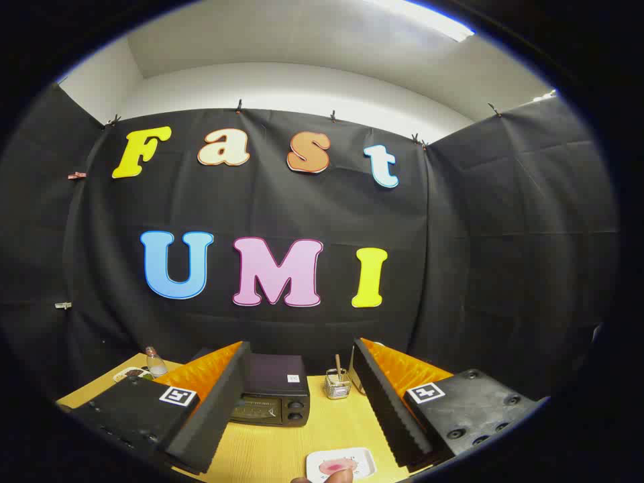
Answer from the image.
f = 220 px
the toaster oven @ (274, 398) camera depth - 35.1 cm
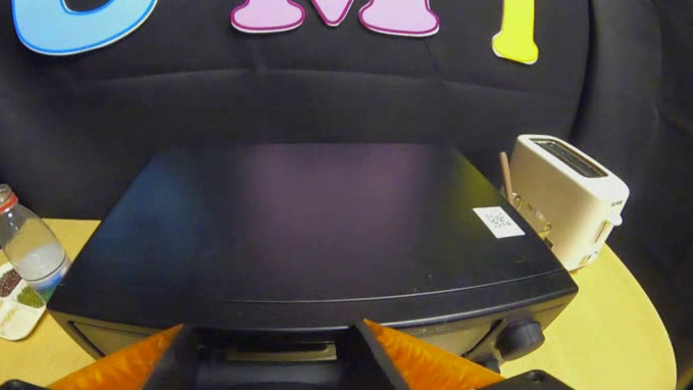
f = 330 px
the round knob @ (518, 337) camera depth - 17.6 cm
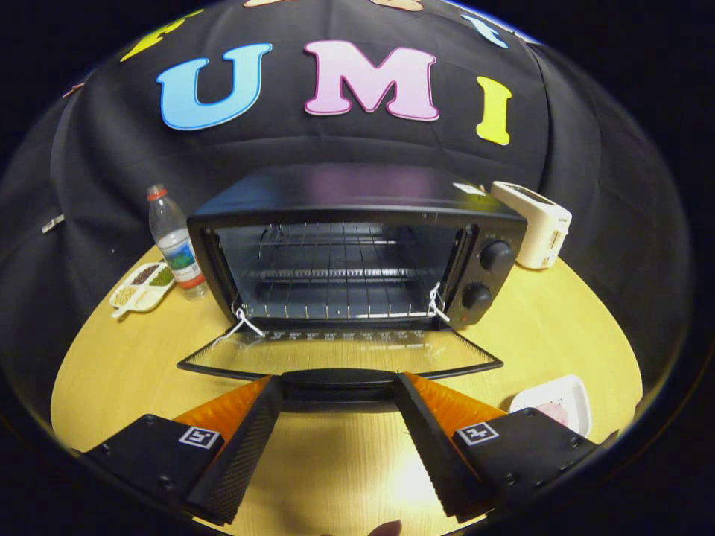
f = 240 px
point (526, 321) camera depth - 32.8 cm
